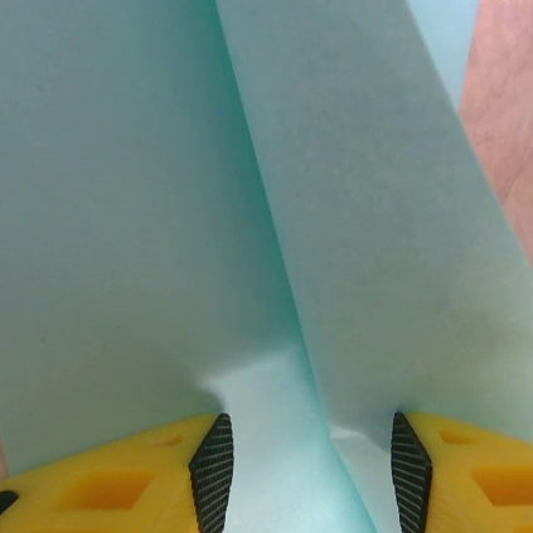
The planar move that aligns the end effector with the paper plane at <161, 198> is 21 mm to the left and 48 mm up.
